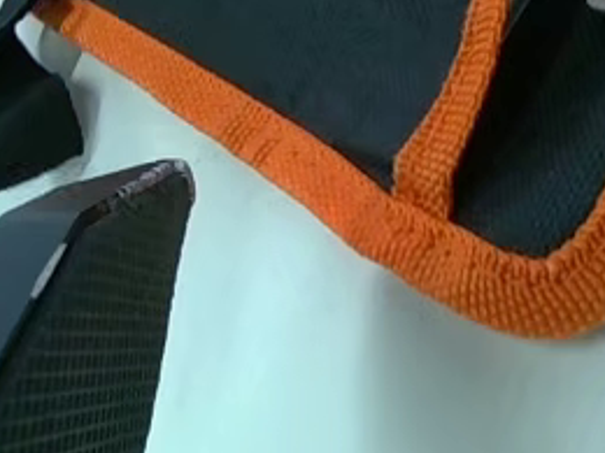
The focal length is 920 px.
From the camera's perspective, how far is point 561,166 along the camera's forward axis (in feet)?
0.351

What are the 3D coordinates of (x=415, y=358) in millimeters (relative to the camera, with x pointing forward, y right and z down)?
(116, 14, 16)

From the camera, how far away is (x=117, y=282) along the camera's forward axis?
84 mm

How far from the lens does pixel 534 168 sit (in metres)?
0.109

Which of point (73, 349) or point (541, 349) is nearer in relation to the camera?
point (73, 349)

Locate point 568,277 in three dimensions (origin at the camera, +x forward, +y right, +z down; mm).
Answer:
(104, 31, 6)

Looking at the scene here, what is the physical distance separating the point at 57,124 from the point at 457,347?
9.4cm

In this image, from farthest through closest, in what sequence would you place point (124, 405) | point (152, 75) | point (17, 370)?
point (152, 75) > point (124, 405) > point (17, 370)

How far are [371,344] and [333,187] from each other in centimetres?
2.2

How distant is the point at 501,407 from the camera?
0.108 m

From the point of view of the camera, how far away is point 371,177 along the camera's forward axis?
0.404 feet

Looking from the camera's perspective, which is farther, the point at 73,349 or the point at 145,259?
the point at 145,259

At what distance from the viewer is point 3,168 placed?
0.171 metres

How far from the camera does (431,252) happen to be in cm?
11.5

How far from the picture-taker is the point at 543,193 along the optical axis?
0.108m

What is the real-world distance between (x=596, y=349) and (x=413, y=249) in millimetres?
26

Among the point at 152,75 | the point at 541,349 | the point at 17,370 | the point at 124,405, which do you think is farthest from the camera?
the point at 152,75

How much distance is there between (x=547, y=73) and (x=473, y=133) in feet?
0.040

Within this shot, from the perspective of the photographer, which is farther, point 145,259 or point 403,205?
point 403,205

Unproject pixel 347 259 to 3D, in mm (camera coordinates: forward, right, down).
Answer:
(125, 6, 4)

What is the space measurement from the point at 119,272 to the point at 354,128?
0.052 m

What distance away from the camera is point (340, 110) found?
130 millimetres

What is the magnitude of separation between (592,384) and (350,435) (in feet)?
0.108
